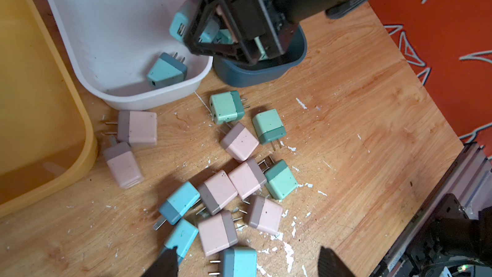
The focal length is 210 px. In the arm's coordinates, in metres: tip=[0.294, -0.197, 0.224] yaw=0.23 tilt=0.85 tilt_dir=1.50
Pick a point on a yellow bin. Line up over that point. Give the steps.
Yellow bin: pixel (9, 89)
Where the gripper would land: (198, 231)
Error right in the picture ≈ -0.236 m
Error up in the picture ≈ 0.154 m
Picture right, in the arm's axes = (cos(yaw), sin(yaw)) = (cos(0.23), sin(0.23)) = (0.974, 0.228)
Picture up, in the arm's axes = (-sin(yaw), cos(yaw)) = (-0.228, 0.974)
Move = error right * picture right + error up * picture up = -0.236 * (0.974, 0.228) + 0.154 * (-0.228, 0.974) = (-0.265, 0.096) m
Target = tip + move = (0.294, -0.197) + (-0.265, 0.096) = (0.029, -0.101) m
Distance to move = sqrt((-0.265)^2 + 0.096^2) = 0.282 m
Lined up before the move (within 0.02 m)? 0.282 >= 0.02, so no
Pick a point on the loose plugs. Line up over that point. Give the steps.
Loose plugs: pixel (217, 191)
Where the gripper would land: (198, 231)
Error right in the picture ≈ 0.022 m
Error up in the picture ≈ 0.046 m
Picture right, in the arm's axes = (cos(yaw), sin(yaw)) = (cos(0.23), sin(0.23)) = (0.974, 0.228)
Picture up, in the arm's axes = (-sin(yaw), cos(yaw)) = (-0.228, 0.974)
Move = error right * picture right + error up * picture up = 0.022 * (0.974, 0.228) + 0.046 * (-0.228, 0.974) = (0.011, 0.050) m
Target = tip + move = (0.294, -0.197) + (0.011, 0.050) = (0.305, -0.147) m
Distance to move = sqrt(0.011^2 + 0.050^2) = 0.051 m
Lined up before the move (within 0.02 m)? 0.051 >= 0.02, so no
